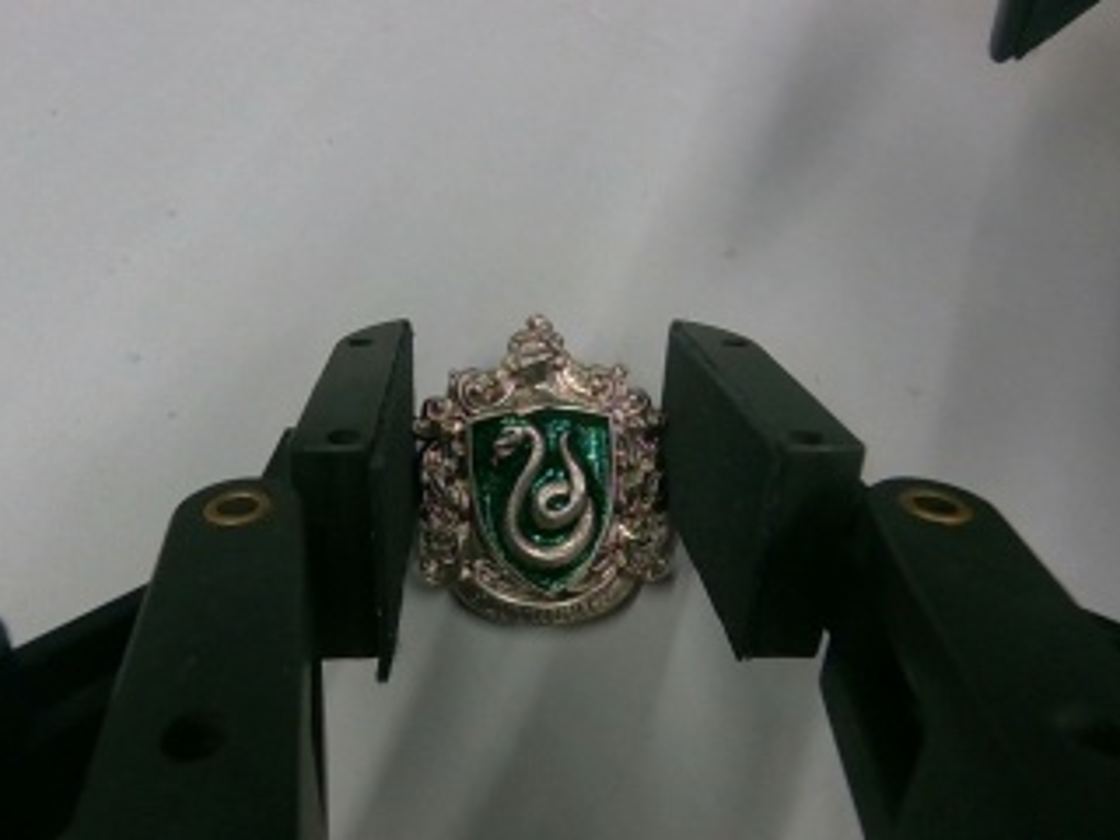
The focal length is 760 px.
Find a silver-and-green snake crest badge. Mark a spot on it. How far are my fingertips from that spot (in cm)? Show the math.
Where the fingertips would meet: at (554, 433), depth ~ 11.2 cm
Silver-and-green snake crest badge: at (544, 537), depth ~ 9.1 cm
Forward = object depth - fingertip depth = 9.1 - 11.2 = -2.1 cm
Right of the fingertips ~ -0.3 cm
Down from the fingertips ~ 1.2 cm
Distance = sqrt(forward**2 + right**2 + down**2) = sqrt((-2.1)**2 + (-0.3)**2 + 1.2**2) = 2.4 cm
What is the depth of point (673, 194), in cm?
13.4
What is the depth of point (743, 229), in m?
0.131
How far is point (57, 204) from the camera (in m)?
0.133
